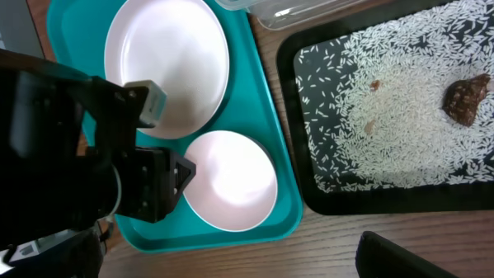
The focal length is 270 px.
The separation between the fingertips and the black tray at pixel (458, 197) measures 275 mm.
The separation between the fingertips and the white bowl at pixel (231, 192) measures 266 mm.
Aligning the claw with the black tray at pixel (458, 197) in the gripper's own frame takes 221 mm right and 79 mm down.
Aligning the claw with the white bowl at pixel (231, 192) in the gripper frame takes 3 mm right and 133 mm down.
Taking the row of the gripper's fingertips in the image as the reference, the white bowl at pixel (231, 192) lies above it.
